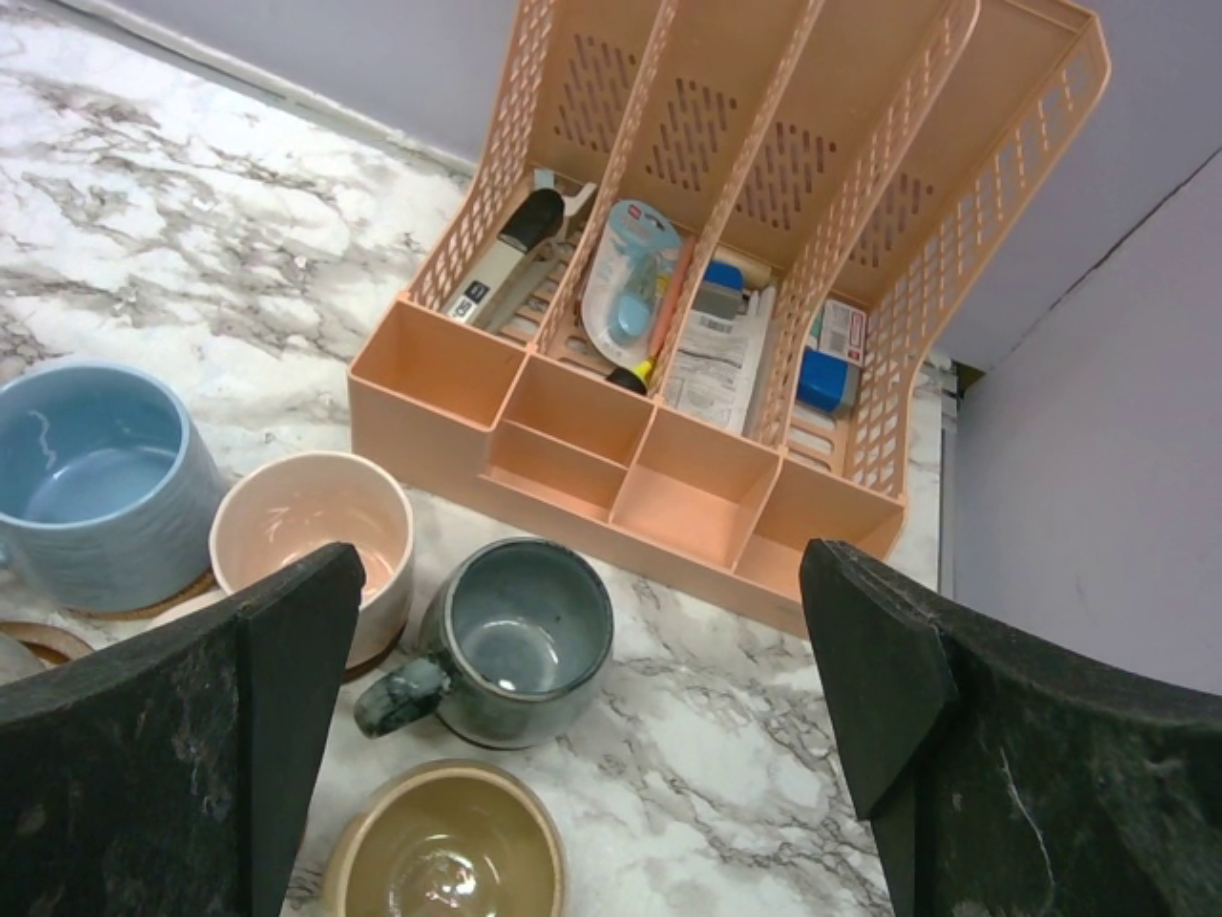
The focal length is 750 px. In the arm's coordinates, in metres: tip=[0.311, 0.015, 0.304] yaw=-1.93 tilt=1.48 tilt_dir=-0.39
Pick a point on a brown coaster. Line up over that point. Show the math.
Brown coaster: pixel (188, 593)
Going straight down, the gripper lands at: (472, 766)
Error right in the picture ≈ -0.149 m
Error up in the picture ≈ 0.100 m
Picture right, in the arm's axes = (cos(yaw), sin(yaw)) = (cos(-1.93), sin(-1.93)) = (-0.352, -0.936)
Picture up, in the arm's axes = (-sin(yaw), cos(yaw)) = (0.936, -0.352)
Move = error right · picture right + error up · picture up = -0.149 · (-0.352, -0.936) + 0.100 · (0.936, -0.352) = (0.146, 0.104) m
Target = tip + move = (0.311, 0.015) + (0.146, 0.104) = (0.457, 0.119) m
Length of the move = √(0.146² + 0.104²) = 0.179 m
Lined up before moving (within 0.02 m)? 0.179 ≥ 0.02, so no
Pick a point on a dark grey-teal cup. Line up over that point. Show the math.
Dark grey-teal cup: pixel (510, 658)
Going straight down, the gripper lands at: (472, 766)
Error right in the picture ≈ 0.025 m
Error up in the picture ≈ 0.077 m
Picture right, in the arm's axes = (cos(yaw), sin(yaw)) = (cos(-1.93), sin(-1.93)) = (-0.352, -0.936)
Picture up, in the arm's axes = (-sin(yaw), cos(yaw)) = (0.936, -0.352)
Move = error right · picture right + error up · picture up = 0.025 · (-0.352, -0.936) + 0.077 · (0.936, -0.352) = (0.063, -0.051) m
Target = tip + move = (0.311, 0.015) + (0.063, -0.051) = (0.374, -0.036) m
Length of the move = √(0.063² + (-0.051)²) = 0.081 m
Lined up before moving (within 0.02 m)? 0.081 ≥ 0.02, so no
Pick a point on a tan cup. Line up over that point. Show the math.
Tan cup: pixel (308, 501)
Going straight down, the gripper lands at: (472, 766)
Error right in the picture ≈ -0.091 m
Error up in the picture ≈ 0.131 m
Picture right, in the arm's axes = (cos(yaw), sin(yaw)) = (cos(-1.93), sin(-1.93)) = (-0.352, -0.936)
Picture up, in the arm's axes = (-sin(yaw), cos(yaw)) = (0.936, -0.352)
Move = error right · picture right + error up · picture up = -0.091 · (-0.352, -0.936) + 0.131 · (0.936, -0.352) = (0.155, 0.039) m
Target = tip + move = (0.311, 0.015) + (0.155, 0.039) = (0.466, 0.054) m
Length of the move = √(0.155² + 0.039²) = 0.160 m
Lined up before moving (within 0.02 m)? 0.160 ≥ 0.02, so no
